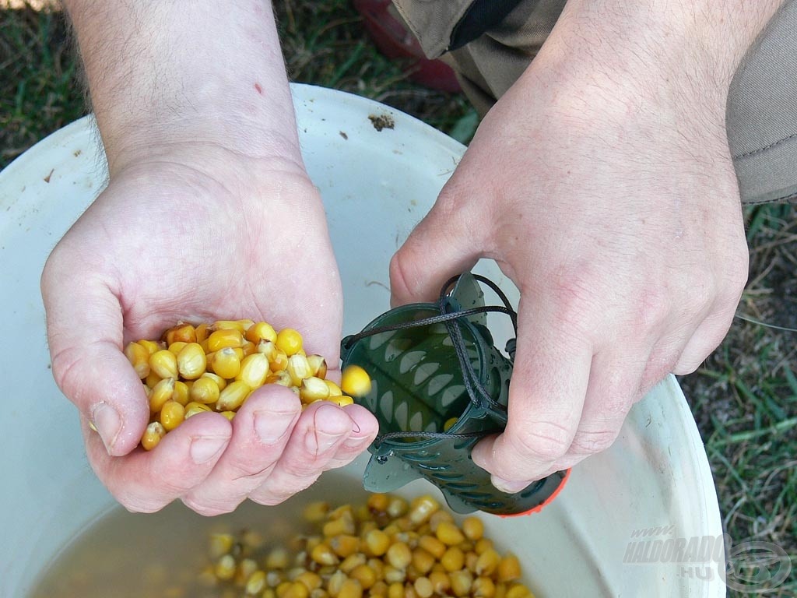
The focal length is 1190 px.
lens-to-point (173, 72) distance:
414mm
camera range to the green plastic spod rocket:
386mm
distance to point (81, 14) minus distance to point (433, 256):
62mm
estimated depth of point (265, 201):
404mm
